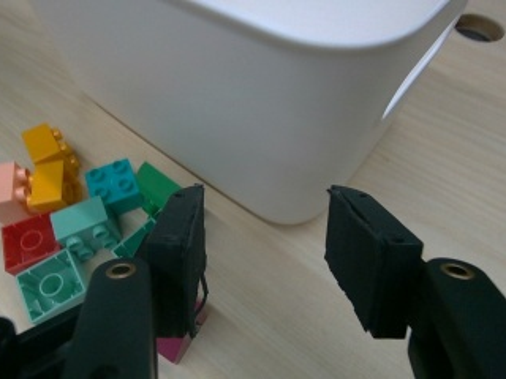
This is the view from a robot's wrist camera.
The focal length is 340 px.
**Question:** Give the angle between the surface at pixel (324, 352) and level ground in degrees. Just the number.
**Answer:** 0

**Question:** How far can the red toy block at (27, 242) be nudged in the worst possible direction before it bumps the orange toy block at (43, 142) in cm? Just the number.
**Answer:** 4

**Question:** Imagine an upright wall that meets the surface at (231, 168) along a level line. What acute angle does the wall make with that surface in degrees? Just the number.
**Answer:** 1

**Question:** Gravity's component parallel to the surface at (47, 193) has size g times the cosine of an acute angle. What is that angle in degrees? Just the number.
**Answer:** 88

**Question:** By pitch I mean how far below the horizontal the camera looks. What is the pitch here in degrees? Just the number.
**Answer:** 58

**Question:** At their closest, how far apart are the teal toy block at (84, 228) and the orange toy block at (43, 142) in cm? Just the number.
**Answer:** 4

